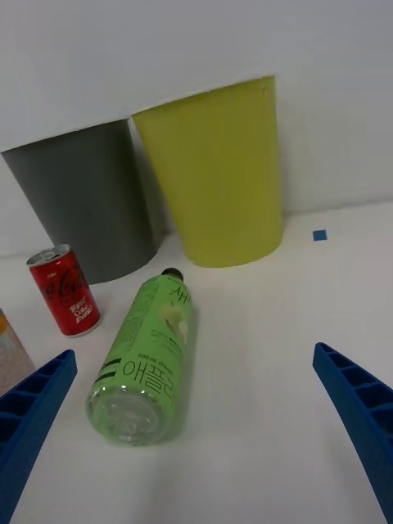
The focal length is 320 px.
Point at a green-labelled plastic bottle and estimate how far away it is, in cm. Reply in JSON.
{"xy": [150, 362], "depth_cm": 23.4}
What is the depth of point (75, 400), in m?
0.30
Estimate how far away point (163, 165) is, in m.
0.42
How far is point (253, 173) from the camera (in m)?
0.41
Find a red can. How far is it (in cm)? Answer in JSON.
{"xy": [66, 293], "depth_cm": 37.2}
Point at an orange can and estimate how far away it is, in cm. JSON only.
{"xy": [12, 354], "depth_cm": 29.2}
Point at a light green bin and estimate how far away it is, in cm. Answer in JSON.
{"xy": [216, 171], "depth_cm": 39.8}
